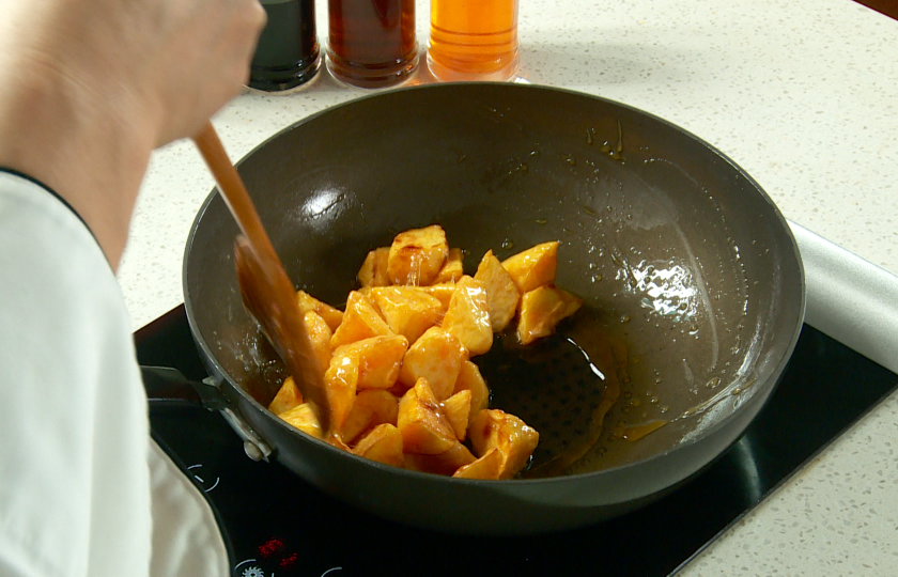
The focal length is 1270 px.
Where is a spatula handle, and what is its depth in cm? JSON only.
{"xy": [232, 187], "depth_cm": 55.3}
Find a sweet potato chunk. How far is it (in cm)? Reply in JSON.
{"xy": [498, 291], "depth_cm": 75.2}
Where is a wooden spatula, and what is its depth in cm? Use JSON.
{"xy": [266, 281], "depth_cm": 60.5}
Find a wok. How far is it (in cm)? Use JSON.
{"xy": [508, 199], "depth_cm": 81.2}
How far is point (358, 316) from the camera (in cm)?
70.4
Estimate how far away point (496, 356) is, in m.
0.75
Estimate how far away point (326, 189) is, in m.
0.78
